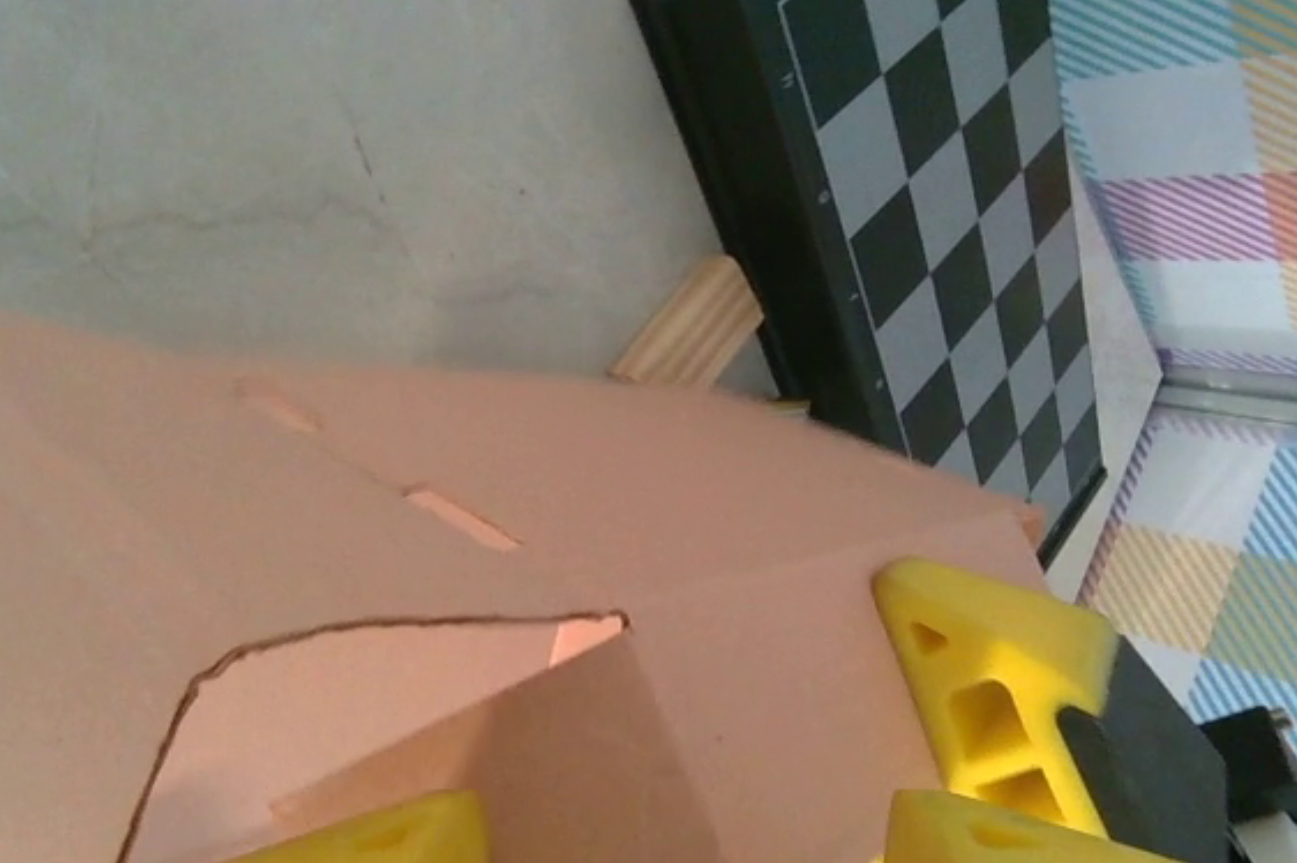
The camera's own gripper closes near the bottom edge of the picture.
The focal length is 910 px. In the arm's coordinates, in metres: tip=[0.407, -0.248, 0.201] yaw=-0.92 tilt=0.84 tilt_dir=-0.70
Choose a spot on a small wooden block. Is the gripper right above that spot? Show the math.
Small wooden block: at (705, 321)
Going straight down, the gripper lands at: (686, 839)
Offset right in the picture ≈ 0.180 m
Offset up in the picture ≈ 0.029 m
Picture right, in the arm's axes = (cos(yaw), sin(yaw)) = (cos(-0.92), sin(-0.92)) = (0.606, -0.796)
Picture up, in the arm's axes = (-sin(yaw), cos(yaw)) = (0.796, 0.606)
Move = offset right * picture right + offset up * picture up = 0.180 * (0.606, -0.796) + 0.029 * (0.796, 0.606) = (0.132, -0.126) m
New position = tip + move = (0.407, -0.248) + (0.132, -0.126) = (0.539, -0.374) m
Length of the move = sqrt(0.132^2 + (-0.126)^2) = 0.182 m
Lined up (within 0.02 m)? 0.182 >= 0.02, so no
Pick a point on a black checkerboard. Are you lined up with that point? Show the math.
Black checkerboard: at (859, 84)
Going straight down, the gripper lands at: (686, 839)
Offset right in the picture ≈ 0.222 m
Offset up in the picture ≈ 0.105 m
Picture right, in the arm's axes = (cos(yaw), sin(yaw)) = (cos(-0.92), sin(-0.92)) = (0.606, -0.796)
Picture up, in the arm's axes = (-sin(yaw), cos(yaw)) = (0.796, 0.606)
Move = offset right * picture right + offset up * picture up = 0.222 * (0.606, -0.796) + 0.105 * (0.796, 0.606) = (0.218, -0.113) m
New position = tip + move = (0.407, -0.248) + (0.218, -0.113) = (0.625, -0.361) m
Length of the move = sqrt(0.218^2 + (-0.113)^2) = 0.246 m
Lined up (within 0.02 m)? 0.246 >= 0.02, so no
